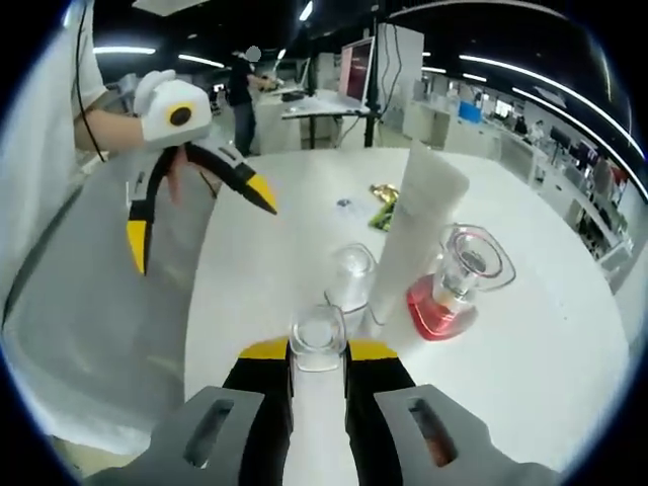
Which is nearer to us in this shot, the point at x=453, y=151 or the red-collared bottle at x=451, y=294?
red-collared bottle at x=451, y=294

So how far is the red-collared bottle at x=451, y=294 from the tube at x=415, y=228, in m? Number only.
0.048

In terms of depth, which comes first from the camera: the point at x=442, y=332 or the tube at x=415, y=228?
point at x=442, y=332

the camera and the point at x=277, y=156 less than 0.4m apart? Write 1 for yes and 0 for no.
0

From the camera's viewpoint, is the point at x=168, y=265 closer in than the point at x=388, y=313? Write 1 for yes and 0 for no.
0

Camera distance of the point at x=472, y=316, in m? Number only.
0.090

